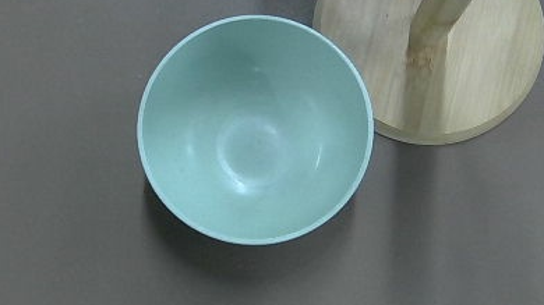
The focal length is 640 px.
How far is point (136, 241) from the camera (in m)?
0.414
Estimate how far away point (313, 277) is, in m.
0.406
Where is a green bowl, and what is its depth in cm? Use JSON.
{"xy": [257, 116], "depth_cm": 41.4}
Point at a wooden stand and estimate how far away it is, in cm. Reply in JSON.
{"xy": [430, 6], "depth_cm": 36.6}
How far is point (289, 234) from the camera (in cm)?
35.4
